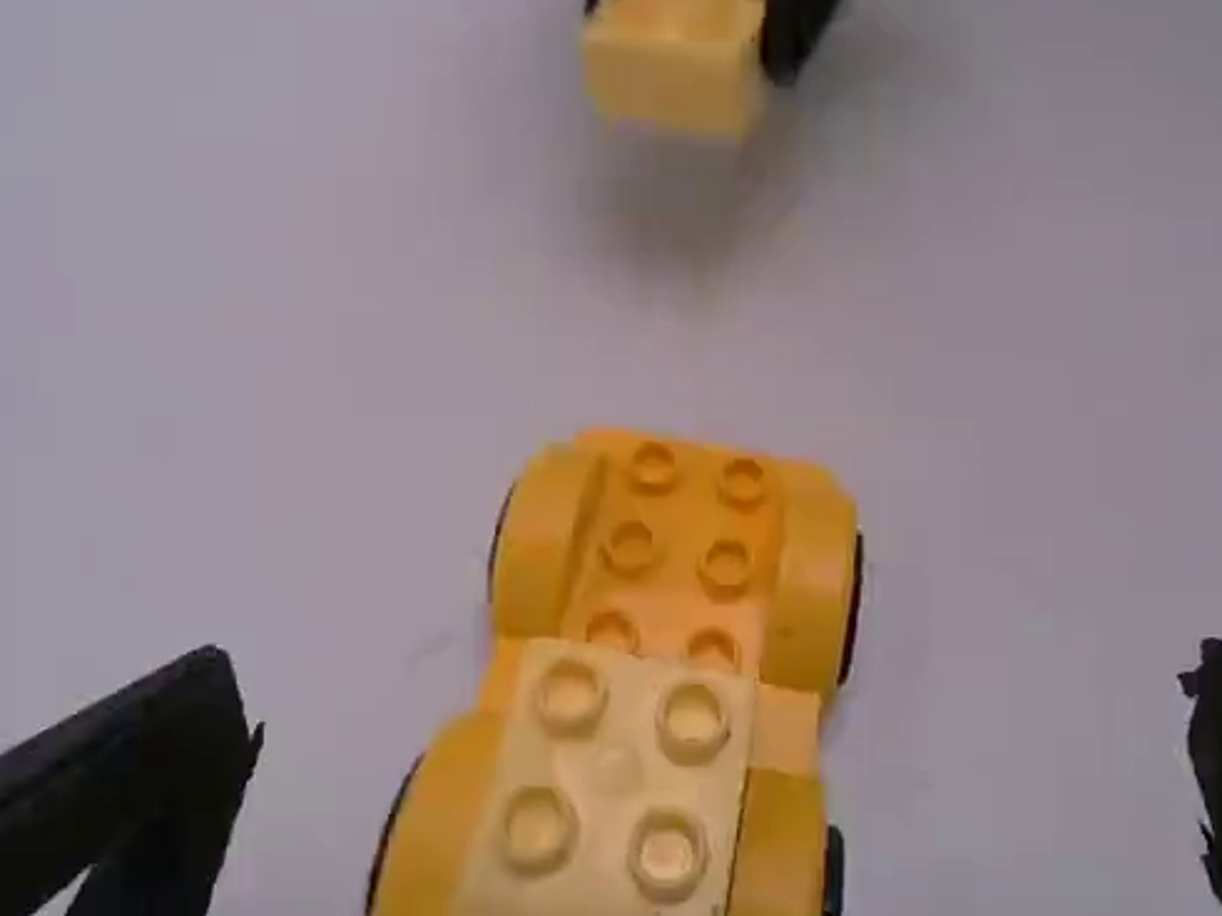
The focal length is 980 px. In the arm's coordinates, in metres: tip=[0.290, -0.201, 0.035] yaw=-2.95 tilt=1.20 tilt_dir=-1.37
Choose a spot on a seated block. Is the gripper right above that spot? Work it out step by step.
Seated block: pixel (611, 795)
Going straight down, the gripper lands at: (728, 814)
Gap right in the image ≈ -0.014 m
Gap up in the image ≈ 0.002 m
Image right, in the arm's axes = (cos(yaw), sin(yaw)) = (cos(-2.95), sin(-2.95)) = (-0.982, -0.190)
Image up, in the arm's axes = (-sin(yaw), cos(yaw)) = (0.190, -0.982)
Move = gap right × image right + gap up × image up = -0.014 × (-0.982, -0.190) + 0.002 × (0.190, -0.982) = (0.014, 0.001) m
Goal = tip + move = (0.290, -0.201) + (0.014, 0.001) = (0.304, -0.200) m
Distance to move = √(0.014² + 0.001²) = 0.014 m
Lined up (within 0.02 m)? 0.014 < 0.02, so yes
